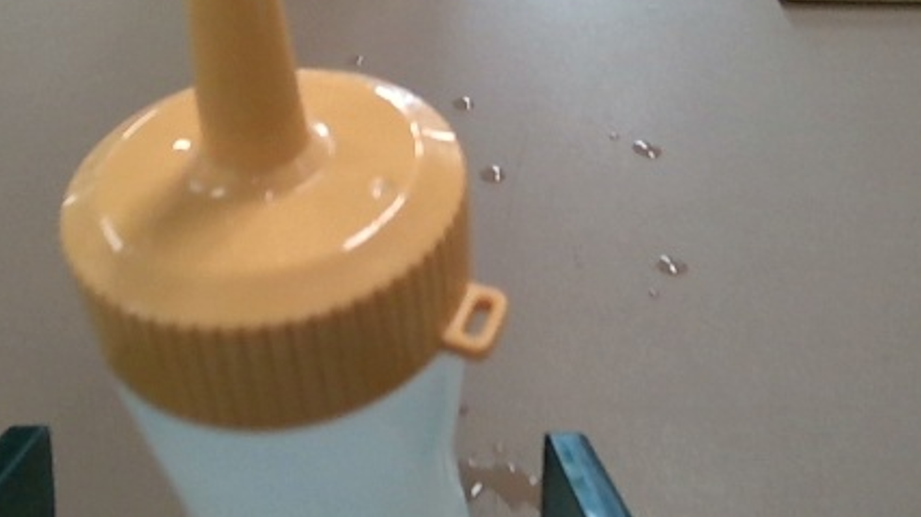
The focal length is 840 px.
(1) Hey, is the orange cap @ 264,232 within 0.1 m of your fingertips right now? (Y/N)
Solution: Y
